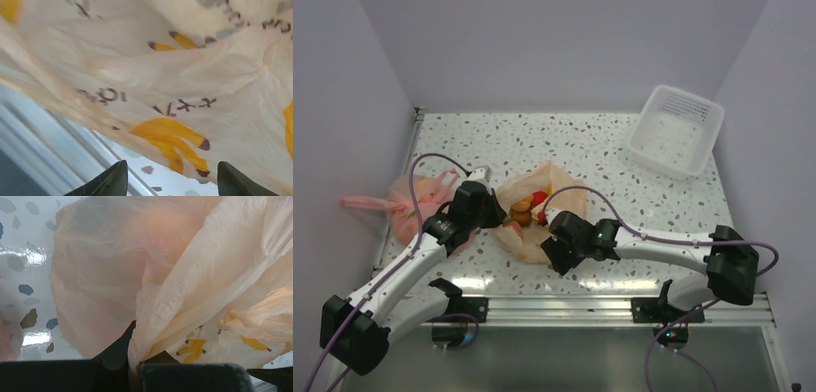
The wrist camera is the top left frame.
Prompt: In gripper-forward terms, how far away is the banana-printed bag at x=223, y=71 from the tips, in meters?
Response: 0.064 m

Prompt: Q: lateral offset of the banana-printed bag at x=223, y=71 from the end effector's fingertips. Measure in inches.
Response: 1.3 in to the right

